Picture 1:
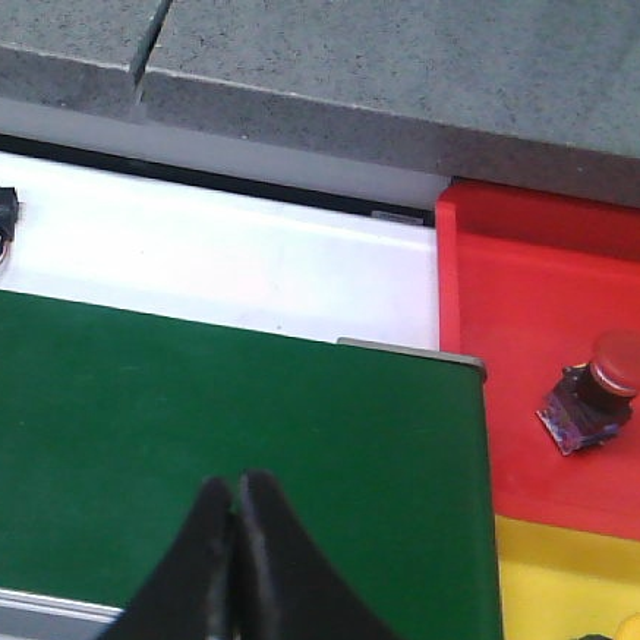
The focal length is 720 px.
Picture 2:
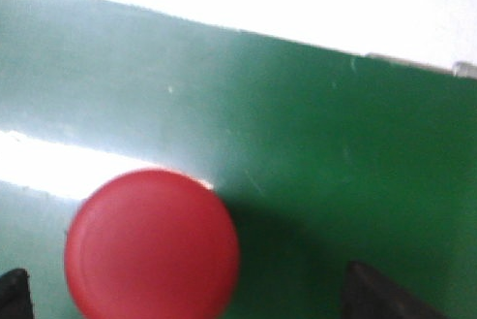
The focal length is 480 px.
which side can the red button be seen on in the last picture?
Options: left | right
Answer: left
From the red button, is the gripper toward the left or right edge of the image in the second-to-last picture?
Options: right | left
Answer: left
